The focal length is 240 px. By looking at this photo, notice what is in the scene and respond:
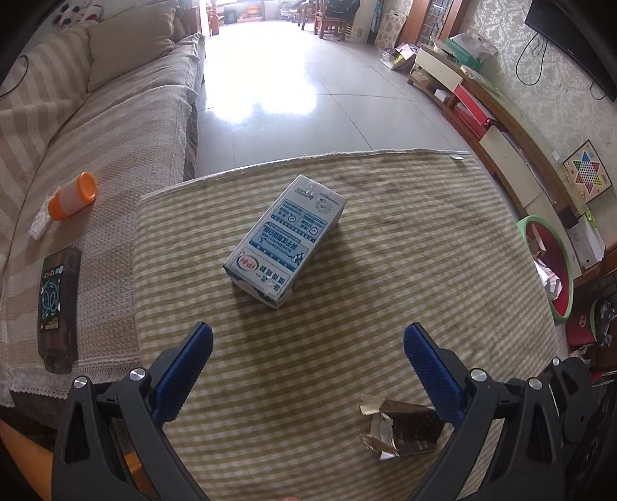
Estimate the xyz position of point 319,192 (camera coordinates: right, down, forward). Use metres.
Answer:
(0.009, -0.060, 0.207)

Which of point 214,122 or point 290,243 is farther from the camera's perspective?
point 214,122

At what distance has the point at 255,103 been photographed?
1.050 metres

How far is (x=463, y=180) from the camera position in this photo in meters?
0.307

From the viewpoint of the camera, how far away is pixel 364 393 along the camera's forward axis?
178 mm

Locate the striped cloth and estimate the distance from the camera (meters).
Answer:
[385,239], 0.242 meters

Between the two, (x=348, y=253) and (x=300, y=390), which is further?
(x=348, y=253)

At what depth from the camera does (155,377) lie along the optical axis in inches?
2.51

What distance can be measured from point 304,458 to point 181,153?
56.2cm

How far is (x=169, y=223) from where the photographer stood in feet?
0.720

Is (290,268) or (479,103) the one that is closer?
(290,268)

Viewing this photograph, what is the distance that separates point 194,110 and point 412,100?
1492 mm

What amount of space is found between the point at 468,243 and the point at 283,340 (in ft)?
0.830

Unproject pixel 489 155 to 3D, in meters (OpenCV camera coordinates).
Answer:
(1.075, -0.618, 1.007)

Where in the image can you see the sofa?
(115, 127)

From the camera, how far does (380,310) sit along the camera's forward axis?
0.692 ft

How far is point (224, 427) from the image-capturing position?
15.3 centimetres

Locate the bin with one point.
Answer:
(532, 223)

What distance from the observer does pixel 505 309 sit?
22.5 centimetres

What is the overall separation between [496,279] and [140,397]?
1.168ft
